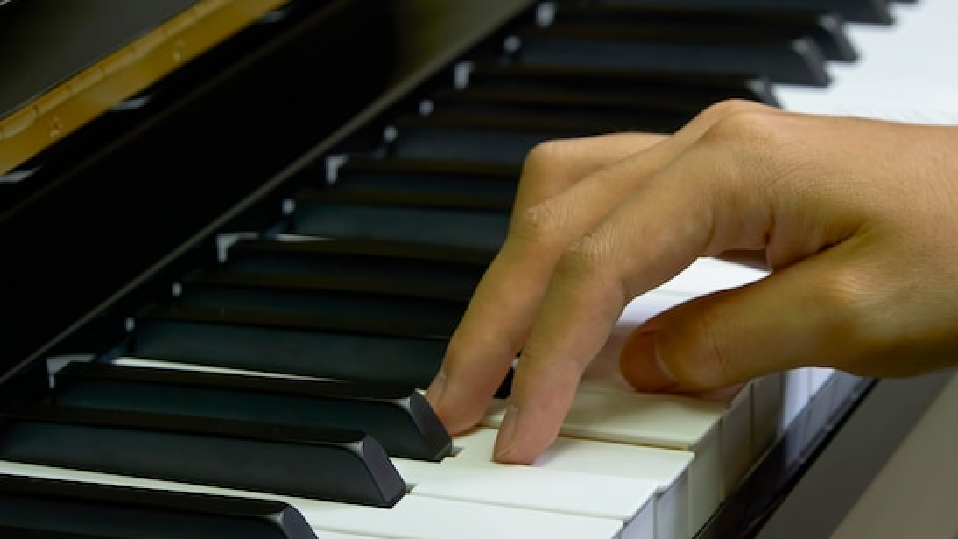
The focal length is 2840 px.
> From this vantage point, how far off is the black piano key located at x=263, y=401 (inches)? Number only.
23.6
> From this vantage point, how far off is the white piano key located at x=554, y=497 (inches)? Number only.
22.5
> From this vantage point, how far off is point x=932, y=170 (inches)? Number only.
24.2
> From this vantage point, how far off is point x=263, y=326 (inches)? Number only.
25.1
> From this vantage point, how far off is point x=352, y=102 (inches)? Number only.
28.6
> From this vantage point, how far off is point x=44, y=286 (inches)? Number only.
24.3
